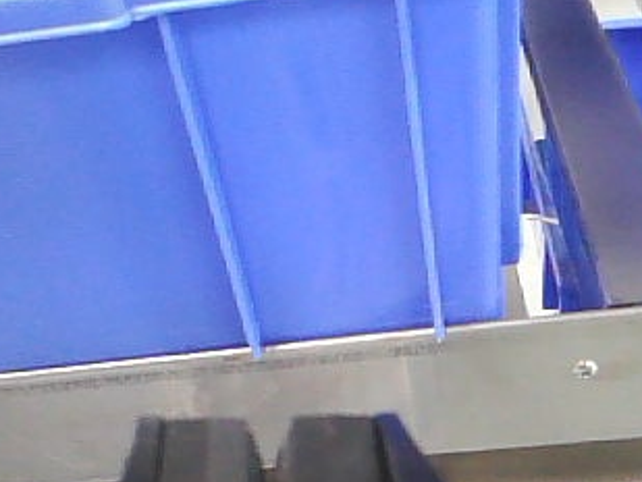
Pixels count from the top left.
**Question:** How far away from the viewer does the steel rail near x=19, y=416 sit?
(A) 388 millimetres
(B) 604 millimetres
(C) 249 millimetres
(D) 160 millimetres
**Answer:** A

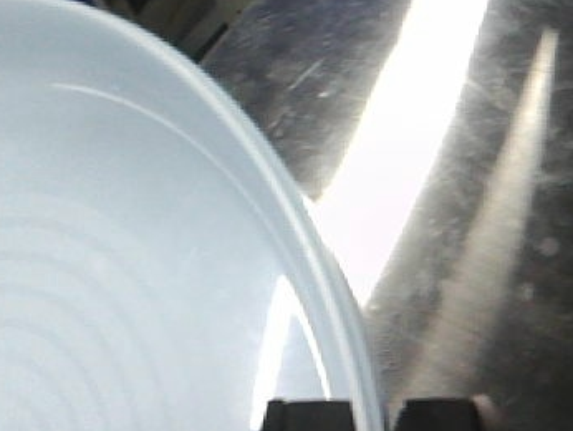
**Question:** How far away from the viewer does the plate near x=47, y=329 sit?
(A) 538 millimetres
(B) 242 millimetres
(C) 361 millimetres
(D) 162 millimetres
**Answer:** D

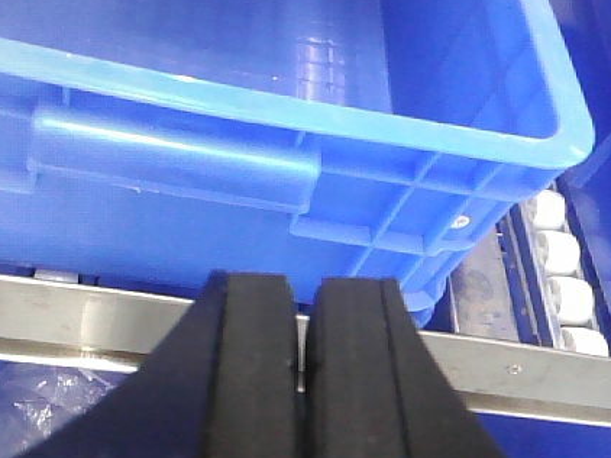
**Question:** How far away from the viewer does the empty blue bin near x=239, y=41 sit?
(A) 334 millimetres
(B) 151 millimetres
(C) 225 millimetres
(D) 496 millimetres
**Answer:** D

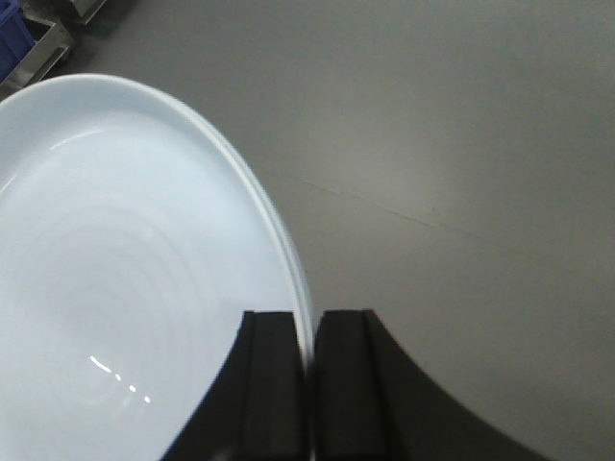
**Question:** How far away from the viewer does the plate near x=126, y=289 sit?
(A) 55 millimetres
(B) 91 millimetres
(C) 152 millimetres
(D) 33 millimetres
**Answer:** C

